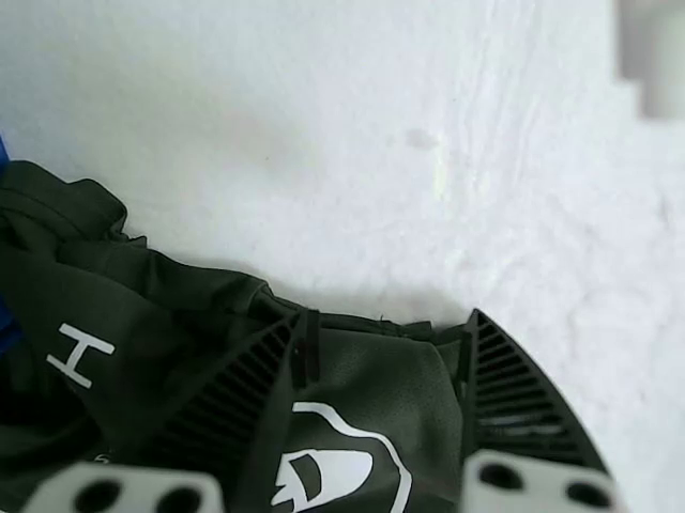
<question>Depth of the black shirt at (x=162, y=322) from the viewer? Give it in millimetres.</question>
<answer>About 197 mm</answer>
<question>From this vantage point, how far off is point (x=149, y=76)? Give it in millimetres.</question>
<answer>About 190 mm</answer>
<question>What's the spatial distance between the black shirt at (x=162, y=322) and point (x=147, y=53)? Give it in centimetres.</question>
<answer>About 10.6 cm</answer>
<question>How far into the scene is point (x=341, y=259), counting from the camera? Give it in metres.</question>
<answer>About 0.202 m</answer>
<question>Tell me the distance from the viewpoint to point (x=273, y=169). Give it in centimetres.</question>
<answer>About 19.5 cm</answer>
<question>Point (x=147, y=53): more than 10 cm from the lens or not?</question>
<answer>Yep</answer>
